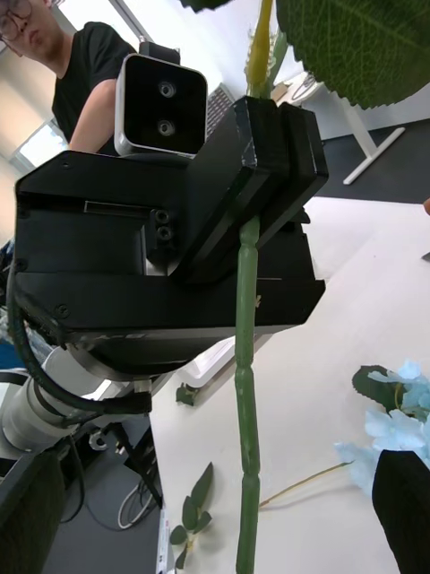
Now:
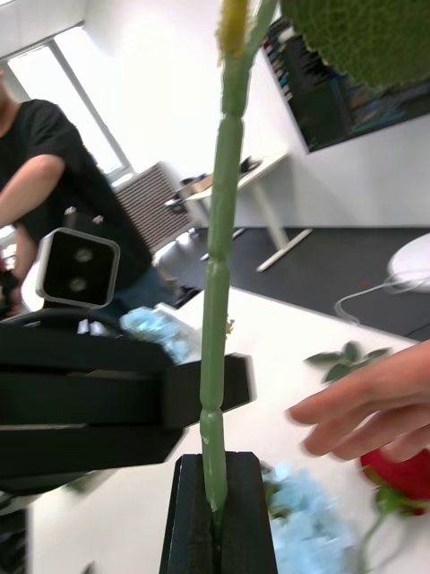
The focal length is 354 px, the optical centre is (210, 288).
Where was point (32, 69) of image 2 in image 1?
[80, 7]
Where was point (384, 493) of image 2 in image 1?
out of view
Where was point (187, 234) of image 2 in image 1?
hidden
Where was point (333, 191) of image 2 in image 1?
out of view
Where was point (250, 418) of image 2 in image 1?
[359, 325]
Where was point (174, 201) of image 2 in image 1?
hidden
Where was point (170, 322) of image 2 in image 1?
hidden
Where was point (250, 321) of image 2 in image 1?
[347, 227]
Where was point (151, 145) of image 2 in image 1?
[211, 66]
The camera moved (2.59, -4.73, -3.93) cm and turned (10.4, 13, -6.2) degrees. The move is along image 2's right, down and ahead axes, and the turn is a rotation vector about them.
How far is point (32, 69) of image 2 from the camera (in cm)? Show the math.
In image 1: (80, 7)
Lens distortion: small
Without the rotation = (80, 7) rotated by (-10.4, -13, 6.2) degrees = (31, 63)
Parallax in y = 63 − 69 = -6 px, too small to triangulate
Depth ≈ 376.0 cm
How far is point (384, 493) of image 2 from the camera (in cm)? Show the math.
In image 1: out of view, so can't triangulate
Depth ≈ 39.5 cm
